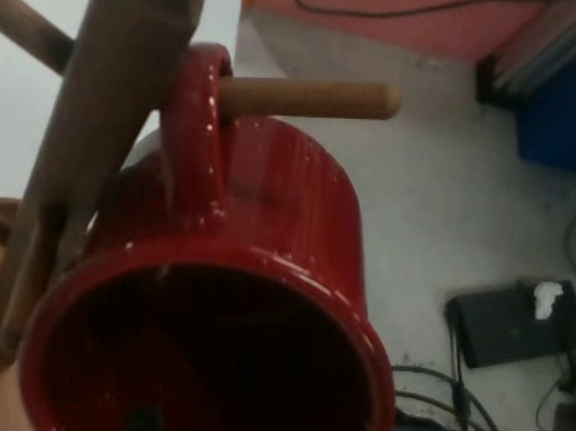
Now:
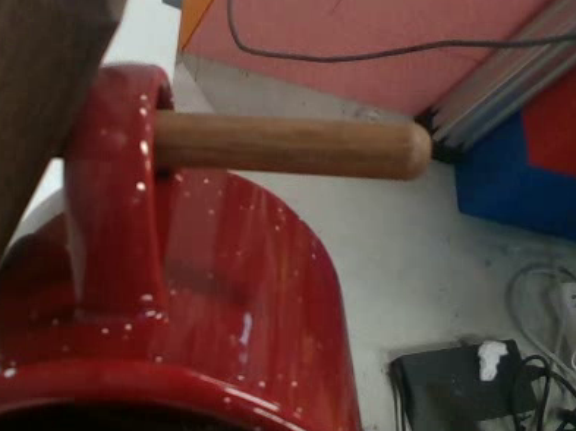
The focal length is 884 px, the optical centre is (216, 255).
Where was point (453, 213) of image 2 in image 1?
[514, 158]
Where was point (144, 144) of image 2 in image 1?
[211, 99]
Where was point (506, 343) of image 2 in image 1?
[561, 284]
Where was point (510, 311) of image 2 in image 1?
[568, 254]
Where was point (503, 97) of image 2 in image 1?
[562, 44]
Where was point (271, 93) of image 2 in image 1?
[333, 45]
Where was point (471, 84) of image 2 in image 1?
[530, 31]
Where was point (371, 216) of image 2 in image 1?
[430, 163]
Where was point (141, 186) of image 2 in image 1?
[210, 127]
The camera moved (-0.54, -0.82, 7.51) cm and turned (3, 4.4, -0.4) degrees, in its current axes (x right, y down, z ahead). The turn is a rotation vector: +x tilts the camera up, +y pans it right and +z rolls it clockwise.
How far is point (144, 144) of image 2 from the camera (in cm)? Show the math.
Same point in image 1: (211, 99)
Lens distortion: small
With the camera's turn undone = (211, 99) rotated by (-3, -4.4, 0.4) degrees = (144, 146)
Disparity in y = 146 - 144 = 2 px, too small to triangulate
Depth by eye ~ 14.0 cm
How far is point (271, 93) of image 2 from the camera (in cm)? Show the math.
Same point in image 1: (333, 45)
Lens distortion: small
With the camera's turn undone = (333, 45) rotated by (-3, -4.4, 0.4) degrees = (265, 95)
Disparity in x = 265 - 271 = -6 px, too small to triangulate
Depth by eye ~ 128.1 cm
